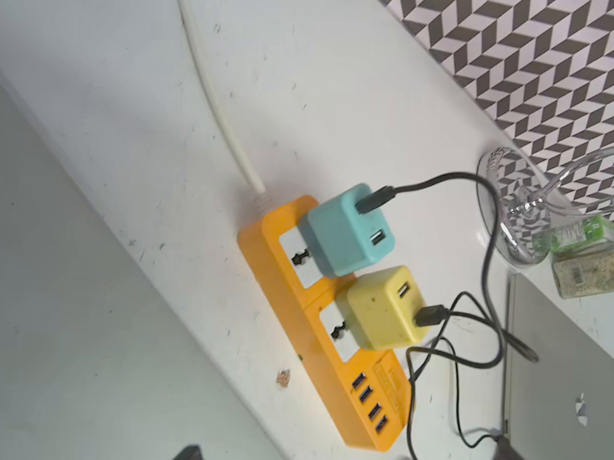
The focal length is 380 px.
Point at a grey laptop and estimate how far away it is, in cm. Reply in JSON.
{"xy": [562, 400], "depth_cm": 45.6}
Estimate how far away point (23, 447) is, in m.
0.168
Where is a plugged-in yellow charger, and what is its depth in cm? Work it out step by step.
Position in the image: (379, 300)
Endpoints: (344, 319), (423, 301)
Apparent span = sqrt((423 - 344)^2 + (319 - 301)^2) = 81 px
Physical span: about 5.2 cm
Distance = focal length * physical span / apparent span = 380 * 5.2 / 81 = 24.4 cm
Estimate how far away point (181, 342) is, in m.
0.219
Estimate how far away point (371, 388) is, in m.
0.260
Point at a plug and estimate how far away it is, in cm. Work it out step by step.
Position in the image: (349, 236)
Endpoints: (309, 253), (383, 215)
Apparent span = sqrt((383 - 309)^2 + (253 - 215)^2) = 83 px
Physical span: about 5.3 cm
Distance = focal length * physical span / apparent span = 380 * 5.3 / 83 = 24.3 cm
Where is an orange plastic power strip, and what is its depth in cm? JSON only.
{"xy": [363, 386], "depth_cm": 25.7}
